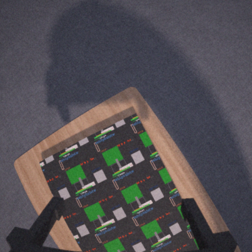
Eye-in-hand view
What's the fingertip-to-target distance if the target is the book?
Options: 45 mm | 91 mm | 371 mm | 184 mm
91 mm

